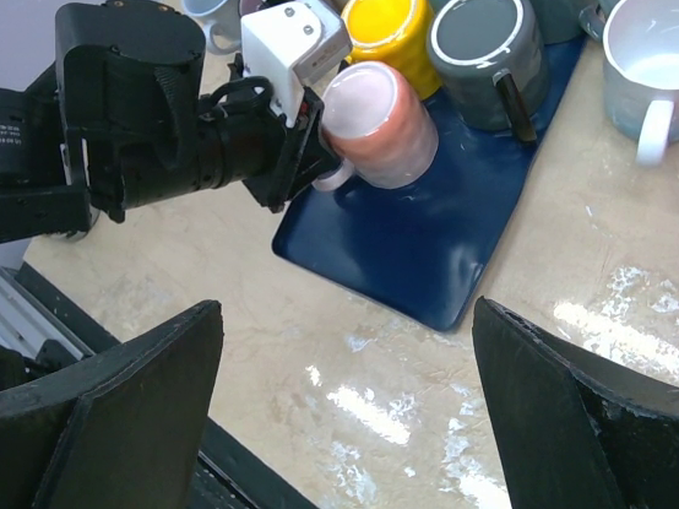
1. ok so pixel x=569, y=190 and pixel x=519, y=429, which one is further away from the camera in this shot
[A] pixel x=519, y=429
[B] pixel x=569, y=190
B
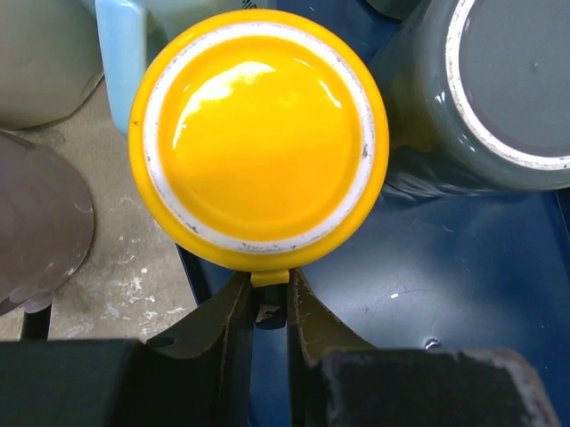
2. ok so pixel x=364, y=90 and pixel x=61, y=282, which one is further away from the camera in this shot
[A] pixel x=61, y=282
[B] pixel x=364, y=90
A
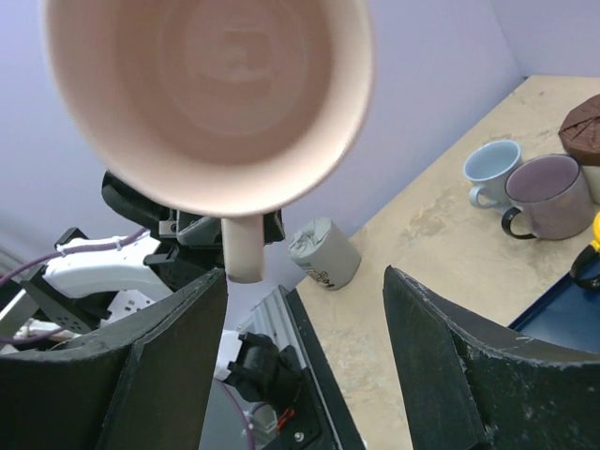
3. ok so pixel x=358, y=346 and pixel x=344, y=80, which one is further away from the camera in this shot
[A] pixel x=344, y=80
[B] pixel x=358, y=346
B
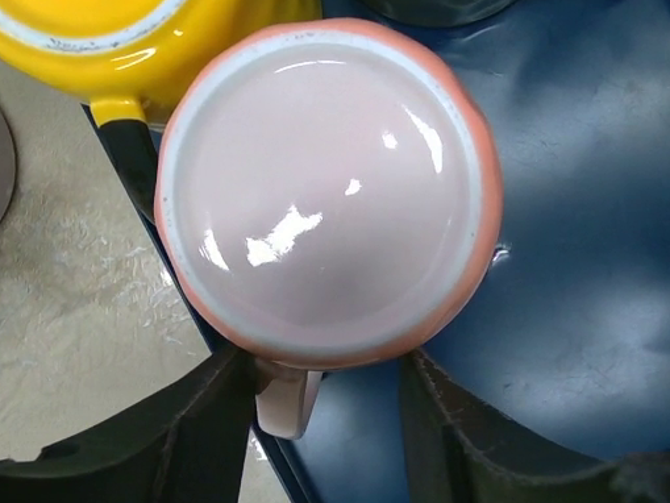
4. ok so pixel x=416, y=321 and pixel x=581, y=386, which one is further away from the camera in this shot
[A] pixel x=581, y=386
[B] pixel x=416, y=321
A
